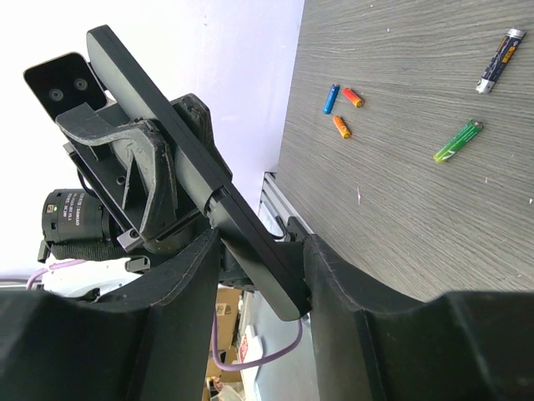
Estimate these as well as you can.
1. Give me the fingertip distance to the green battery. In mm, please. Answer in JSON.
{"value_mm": 195}
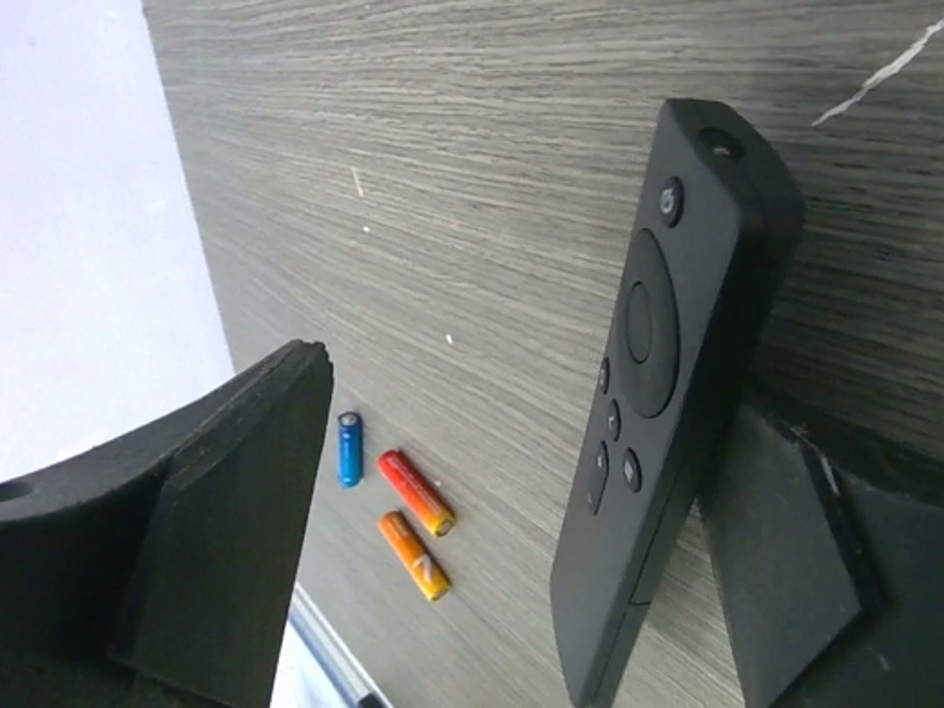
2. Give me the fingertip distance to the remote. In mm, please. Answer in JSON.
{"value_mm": 74}
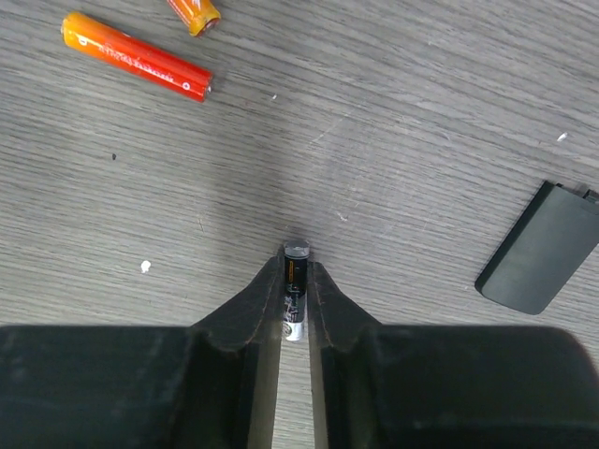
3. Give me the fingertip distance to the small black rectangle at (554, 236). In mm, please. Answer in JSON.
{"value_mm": 112}
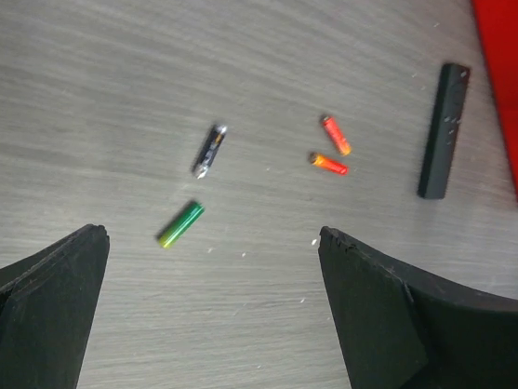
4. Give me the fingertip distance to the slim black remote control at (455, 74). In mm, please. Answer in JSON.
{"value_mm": 379}
